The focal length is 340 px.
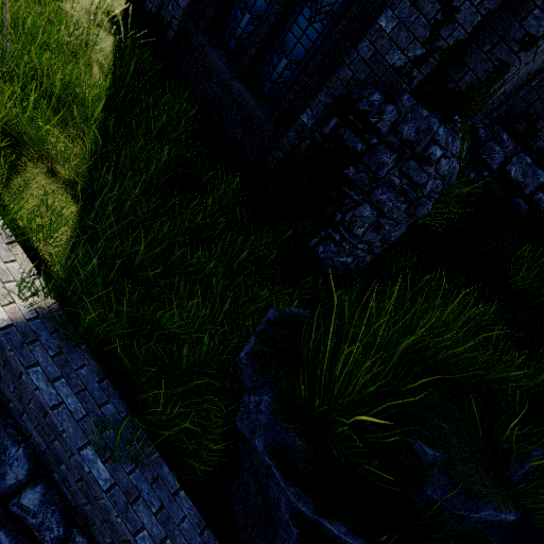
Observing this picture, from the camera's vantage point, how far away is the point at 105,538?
271 cm

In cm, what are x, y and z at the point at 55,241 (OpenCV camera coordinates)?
(-218, -30, 338)

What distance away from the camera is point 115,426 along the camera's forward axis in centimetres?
255

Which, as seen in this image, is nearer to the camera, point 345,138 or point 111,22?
point 345,138

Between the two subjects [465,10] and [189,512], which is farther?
[465,10]

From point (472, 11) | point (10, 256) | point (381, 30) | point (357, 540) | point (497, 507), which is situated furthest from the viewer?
point (381, 30)

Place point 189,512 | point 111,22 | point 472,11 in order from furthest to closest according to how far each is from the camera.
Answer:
point 111,22
point 472,11
point 189,512

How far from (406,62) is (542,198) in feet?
12.5

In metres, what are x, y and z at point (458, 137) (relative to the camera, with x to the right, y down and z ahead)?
(2.44, -1.75, 4.57)

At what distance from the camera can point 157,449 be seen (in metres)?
3.14

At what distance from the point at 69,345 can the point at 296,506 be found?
7.26ft

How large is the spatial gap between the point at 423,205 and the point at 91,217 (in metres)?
4.27

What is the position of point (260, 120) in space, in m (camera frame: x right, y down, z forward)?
(-0.20, -2.53, 5.77)

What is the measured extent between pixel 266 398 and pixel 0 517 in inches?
106

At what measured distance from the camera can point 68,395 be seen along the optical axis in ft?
8.72

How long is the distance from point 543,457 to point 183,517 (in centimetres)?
295

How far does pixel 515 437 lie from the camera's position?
3.33 metres

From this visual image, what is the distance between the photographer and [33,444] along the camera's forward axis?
3.04 metres

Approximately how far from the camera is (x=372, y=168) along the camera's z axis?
471 centimetres

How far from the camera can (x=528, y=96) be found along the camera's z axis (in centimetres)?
615

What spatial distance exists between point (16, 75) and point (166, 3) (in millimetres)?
3346

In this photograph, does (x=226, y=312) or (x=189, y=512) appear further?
(x=226, y=312)

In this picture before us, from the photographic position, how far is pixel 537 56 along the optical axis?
457cm
